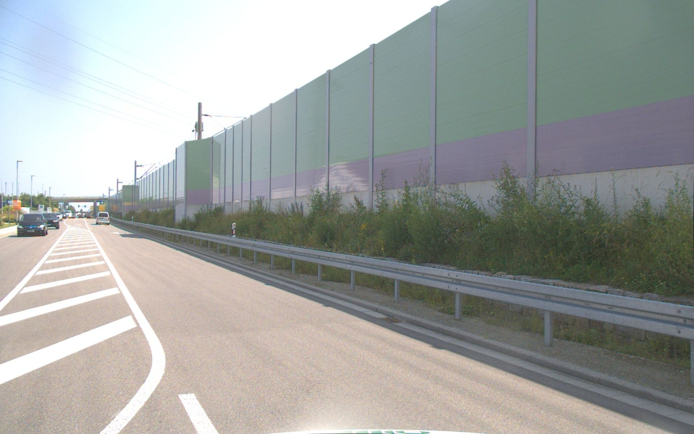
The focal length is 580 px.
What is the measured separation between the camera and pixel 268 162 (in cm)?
2967

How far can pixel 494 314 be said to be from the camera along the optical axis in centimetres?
960

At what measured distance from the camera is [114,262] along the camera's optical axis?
19302mm

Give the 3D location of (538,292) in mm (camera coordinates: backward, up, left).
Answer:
(-7683, -993, -2441)

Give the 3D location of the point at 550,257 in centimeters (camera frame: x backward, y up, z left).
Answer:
(-1028, -74, -348)

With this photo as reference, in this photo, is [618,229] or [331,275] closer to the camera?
[618,229]

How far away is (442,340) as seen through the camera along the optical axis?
780cm

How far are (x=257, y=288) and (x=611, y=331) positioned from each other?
7.70 m

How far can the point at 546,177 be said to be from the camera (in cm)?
1193

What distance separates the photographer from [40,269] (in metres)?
17.2

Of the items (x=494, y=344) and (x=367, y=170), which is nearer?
(x=494, y=344)

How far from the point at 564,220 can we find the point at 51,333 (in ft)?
26.4

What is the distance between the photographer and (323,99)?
75.5 feet

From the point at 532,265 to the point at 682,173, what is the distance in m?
2.75

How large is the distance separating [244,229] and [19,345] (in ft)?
71.5

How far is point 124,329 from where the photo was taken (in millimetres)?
7995

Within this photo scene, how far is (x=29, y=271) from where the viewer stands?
53.8ft

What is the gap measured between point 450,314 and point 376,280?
4213mm

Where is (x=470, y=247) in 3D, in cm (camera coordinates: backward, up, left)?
(-1234, -69, -249)

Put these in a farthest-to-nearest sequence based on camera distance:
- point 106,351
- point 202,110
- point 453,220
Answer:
point 202,110 → point 453,220 → point 106,351

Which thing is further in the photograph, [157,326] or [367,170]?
[367,170]

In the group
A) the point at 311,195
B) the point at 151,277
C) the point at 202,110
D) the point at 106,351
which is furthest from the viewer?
the point at 202,110

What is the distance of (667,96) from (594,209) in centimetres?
207
